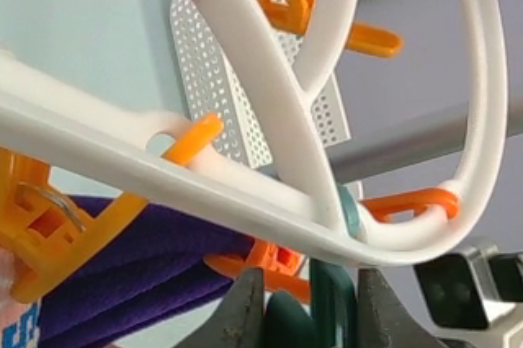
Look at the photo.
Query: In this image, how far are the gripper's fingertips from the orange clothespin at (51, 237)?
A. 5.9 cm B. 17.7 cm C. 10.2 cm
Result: A
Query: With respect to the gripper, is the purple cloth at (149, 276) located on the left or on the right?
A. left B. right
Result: A
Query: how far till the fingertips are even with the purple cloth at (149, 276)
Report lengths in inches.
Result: 0.6 in
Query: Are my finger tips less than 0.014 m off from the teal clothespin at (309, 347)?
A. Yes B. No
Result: B
